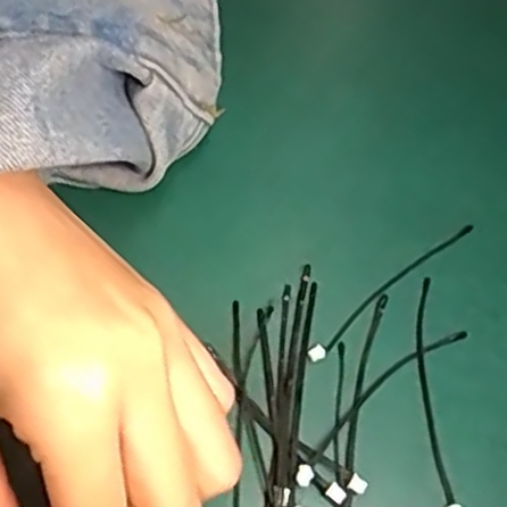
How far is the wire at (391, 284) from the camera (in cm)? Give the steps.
Edges: (310, 359), (469, 223)
True span: about 6.7 cm
Apparent span = sqrt((469 - 310)^2 + (359 - 223)^2) = 209 px
Focal length: about 800 px
Depth = focal length * true span / apparent span = 800 * 6.7 / 209 = 25.6 cm
